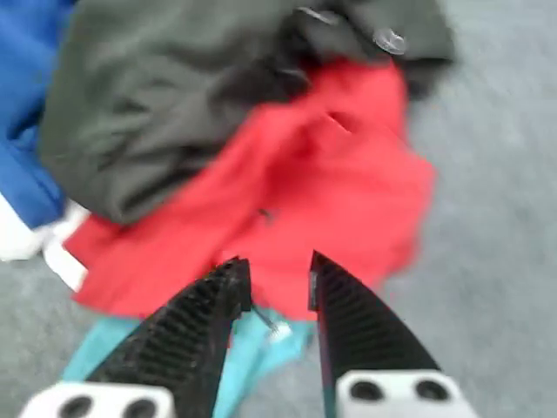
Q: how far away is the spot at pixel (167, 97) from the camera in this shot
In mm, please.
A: 174 millimetres.
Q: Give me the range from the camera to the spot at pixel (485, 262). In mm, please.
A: 276 millimetres.
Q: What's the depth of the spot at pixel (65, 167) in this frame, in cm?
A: 17.9 centimetres.
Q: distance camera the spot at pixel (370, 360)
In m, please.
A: 0.085 metres.
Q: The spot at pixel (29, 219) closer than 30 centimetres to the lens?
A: Yes.
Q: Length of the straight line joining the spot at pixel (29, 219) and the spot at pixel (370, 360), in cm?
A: 18.6 centimetres.
